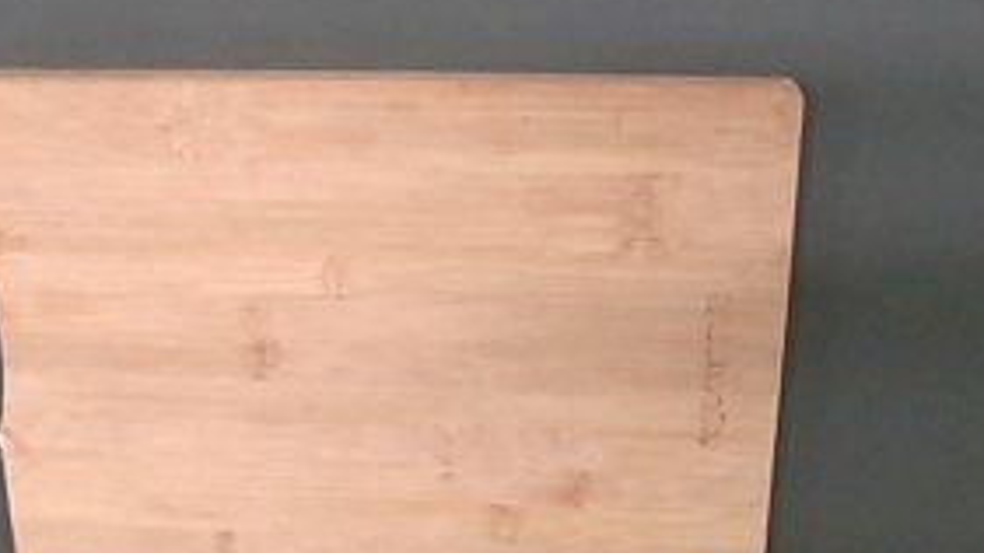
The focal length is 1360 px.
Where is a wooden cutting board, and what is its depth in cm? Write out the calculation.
Position in the image: (358, 337)
Opposite edges: (2, 338), (782, 348)
Span in pixels = √((782 - 2)² + (348 - 338)²) = 780 px
Actual span ≈ 32.4 cm
Depth = focal length · actual span / span in pixels = 1360 · 32.4 / 780 = 56.5 cm
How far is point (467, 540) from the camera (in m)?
0.584
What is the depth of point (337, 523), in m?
0.588
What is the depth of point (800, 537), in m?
0.581
